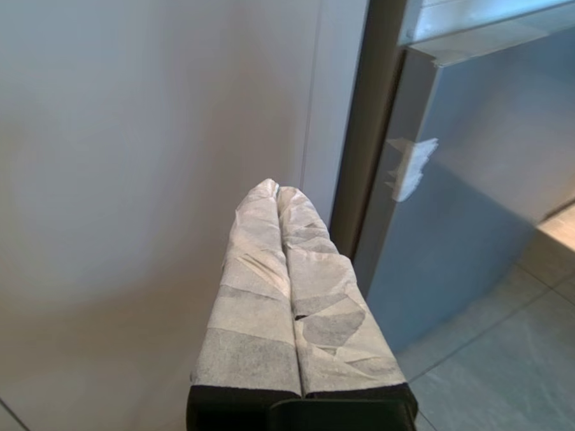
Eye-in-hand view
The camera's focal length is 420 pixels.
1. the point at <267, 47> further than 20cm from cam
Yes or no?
Yes
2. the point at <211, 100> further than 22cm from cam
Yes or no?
Yes
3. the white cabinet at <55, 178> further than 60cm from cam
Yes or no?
No
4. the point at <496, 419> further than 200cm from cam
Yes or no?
No
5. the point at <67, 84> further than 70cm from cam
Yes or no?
No
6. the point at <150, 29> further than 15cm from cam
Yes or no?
Yes
